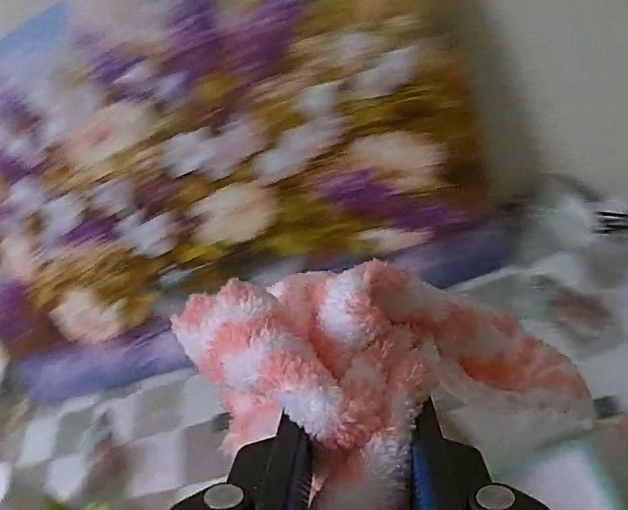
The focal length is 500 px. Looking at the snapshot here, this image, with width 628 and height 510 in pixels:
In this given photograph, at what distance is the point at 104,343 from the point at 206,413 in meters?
0.149

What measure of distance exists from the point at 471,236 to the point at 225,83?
27.6 cm

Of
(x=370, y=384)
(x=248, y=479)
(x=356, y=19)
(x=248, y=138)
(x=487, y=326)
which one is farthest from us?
(x=248, y=138)

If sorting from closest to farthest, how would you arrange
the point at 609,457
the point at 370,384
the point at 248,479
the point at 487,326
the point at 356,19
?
the point at 248,479
the point at 370,384
the point at 487,326
the point at 609,457
the point at 356,19

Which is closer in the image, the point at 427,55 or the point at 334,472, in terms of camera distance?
the point at 334,472

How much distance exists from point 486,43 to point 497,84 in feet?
0.158

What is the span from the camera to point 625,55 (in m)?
0.462

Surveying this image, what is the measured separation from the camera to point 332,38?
40.4 centimetres

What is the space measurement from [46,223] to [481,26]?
483mm

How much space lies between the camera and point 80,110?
1.375 ft

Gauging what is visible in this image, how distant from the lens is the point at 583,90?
48.8cm

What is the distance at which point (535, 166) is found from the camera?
0.541 m

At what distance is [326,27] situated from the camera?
15.74 inches

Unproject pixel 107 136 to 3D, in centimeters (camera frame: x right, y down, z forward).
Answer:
(-19.3, -11.1, 43.1)

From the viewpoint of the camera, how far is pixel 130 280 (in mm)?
492

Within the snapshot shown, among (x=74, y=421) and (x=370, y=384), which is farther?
(x=74, y=421)

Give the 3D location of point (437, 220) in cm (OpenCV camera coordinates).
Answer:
(11.9, -3.4, 47.5)

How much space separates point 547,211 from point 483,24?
8.88 inches

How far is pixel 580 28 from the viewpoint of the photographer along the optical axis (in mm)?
448

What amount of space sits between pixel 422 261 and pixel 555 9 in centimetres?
30.8

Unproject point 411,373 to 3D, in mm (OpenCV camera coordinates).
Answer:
(22, 26, 108)

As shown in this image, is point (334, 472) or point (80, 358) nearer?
point (334, 472)

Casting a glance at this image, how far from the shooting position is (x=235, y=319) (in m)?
0.110
